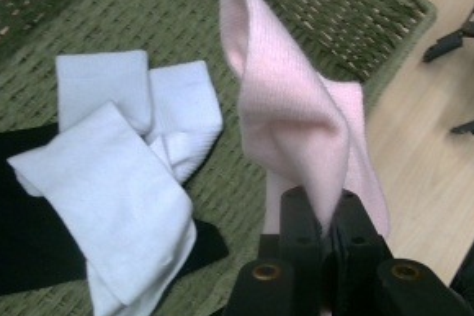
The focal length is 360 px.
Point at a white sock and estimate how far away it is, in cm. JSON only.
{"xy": [100, 77], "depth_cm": 28.3}
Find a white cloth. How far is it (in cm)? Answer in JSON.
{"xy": [113, 190], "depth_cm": 26.1}
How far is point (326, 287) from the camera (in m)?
0.090
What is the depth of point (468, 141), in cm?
37.9
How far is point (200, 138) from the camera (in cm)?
28.7
